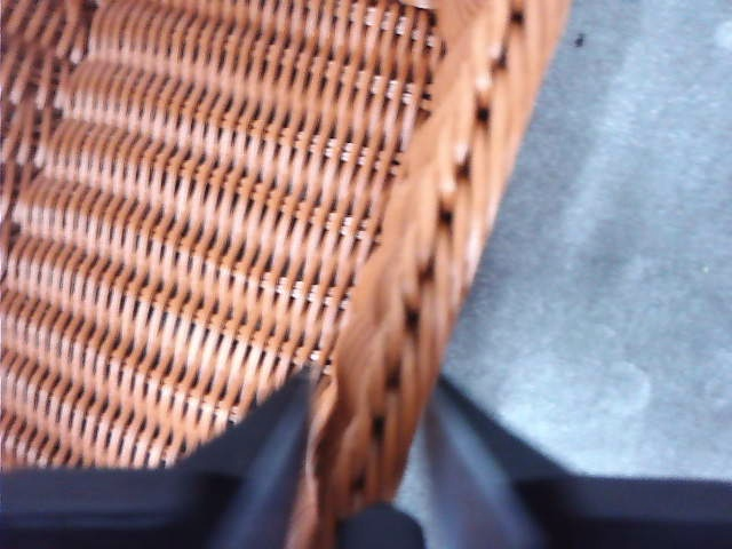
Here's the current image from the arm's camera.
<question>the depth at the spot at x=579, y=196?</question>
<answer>About 0.145 meters.</answer>
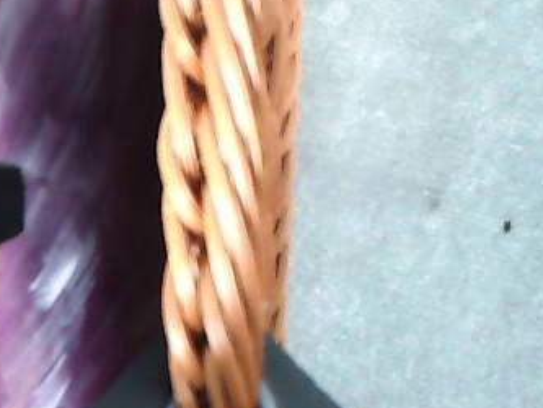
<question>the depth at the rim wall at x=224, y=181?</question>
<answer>About 0.097 meters.</answer>
